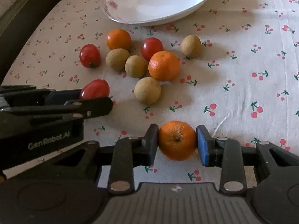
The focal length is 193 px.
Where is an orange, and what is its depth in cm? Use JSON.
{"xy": [178, 140], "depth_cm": 13.0}
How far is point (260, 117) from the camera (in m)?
0.177
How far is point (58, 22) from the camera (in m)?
0.342
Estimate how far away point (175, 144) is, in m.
0.129
